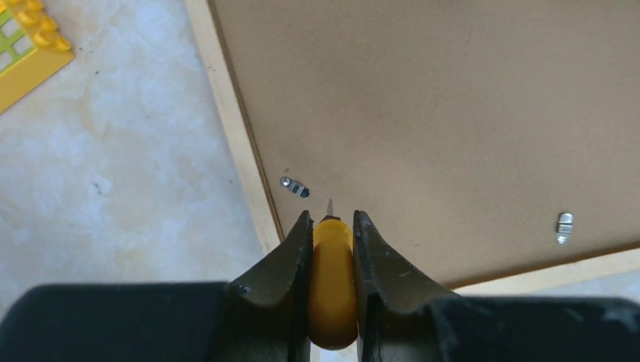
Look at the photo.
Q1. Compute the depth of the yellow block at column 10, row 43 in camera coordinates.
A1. Maybe 274 mm.

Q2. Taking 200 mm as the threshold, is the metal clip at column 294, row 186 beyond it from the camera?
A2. Yes.

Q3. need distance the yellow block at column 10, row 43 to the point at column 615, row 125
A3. Somewhere around 427 mm.

